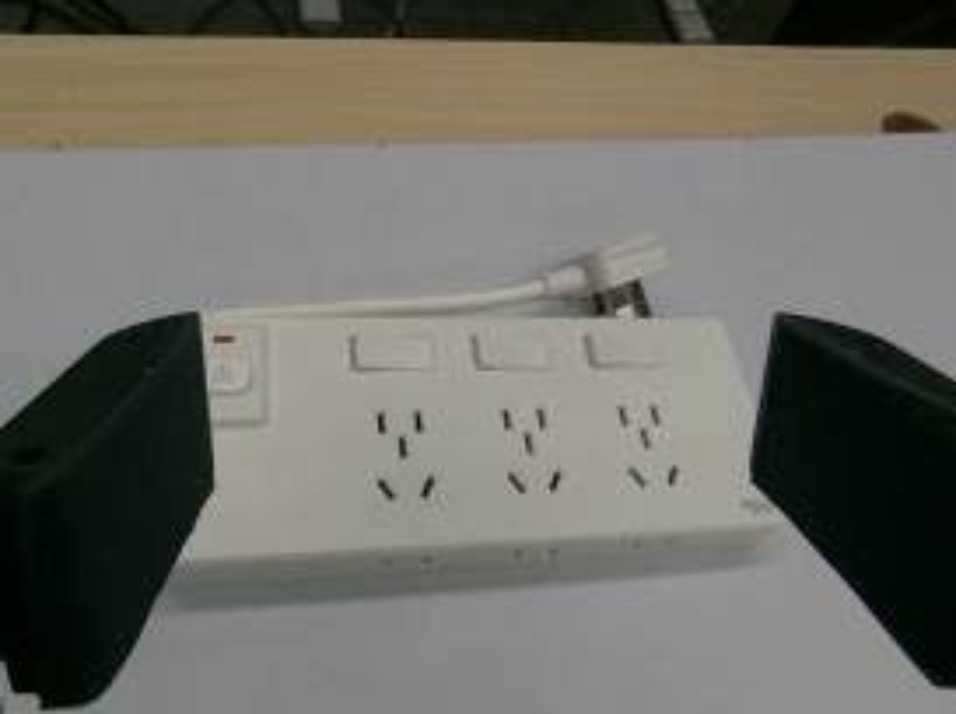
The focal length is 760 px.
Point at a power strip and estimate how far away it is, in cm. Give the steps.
Pixel: (435, 442)
Edges: (465, 320), (478, 564)
Size in the image = √((478 − 465)² + (564 − 320)²) = 244 px
Real size ≈ 8.7 cm
Depth = focal length × real size ÷ size in the image = 760 × 8.7 ÷ 244 = 27.1 cm
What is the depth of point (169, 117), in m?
0.36
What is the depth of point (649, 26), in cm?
143.8
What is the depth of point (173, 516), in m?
0.09
